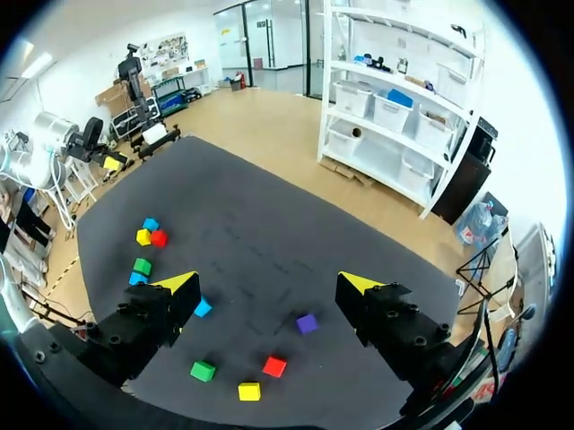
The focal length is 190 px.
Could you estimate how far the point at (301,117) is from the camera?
Around 2380 millimeters
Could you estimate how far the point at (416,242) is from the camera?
Around 1114 millimeters
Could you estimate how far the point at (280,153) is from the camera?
Around 1847 millimeters
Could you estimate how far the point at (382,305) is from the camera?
Around 62 millimeters
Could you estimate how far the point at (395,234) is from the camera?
Around 1183 millimeters
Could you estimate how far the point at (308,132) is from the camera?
Around 2109 millimeters
